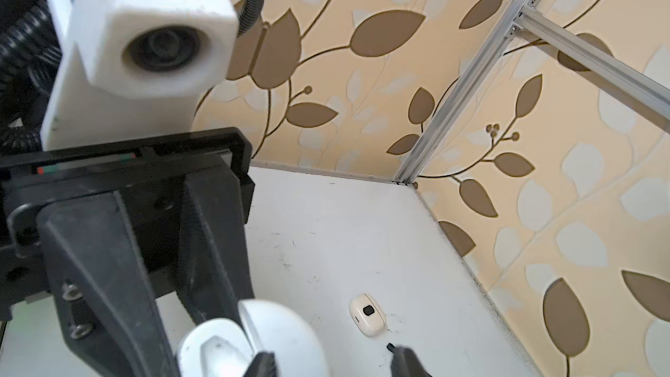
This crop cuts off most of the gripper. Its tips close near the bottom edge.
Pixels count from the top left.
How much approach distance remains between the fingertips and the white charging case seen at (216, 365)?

0.8 cm

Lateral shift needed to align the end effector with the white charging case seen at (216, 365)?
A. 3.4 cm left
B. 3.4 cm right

A

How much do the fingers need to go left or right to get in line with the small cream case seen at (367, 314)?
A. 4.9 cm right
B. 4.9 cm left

A

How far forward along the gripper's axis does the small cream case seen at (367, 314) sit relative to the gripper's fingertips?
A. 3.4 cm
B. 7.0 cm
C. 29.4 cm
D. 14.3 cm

C

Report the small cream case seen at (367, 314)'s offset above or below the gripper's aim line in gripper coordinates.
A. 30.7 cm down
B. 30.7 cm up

A

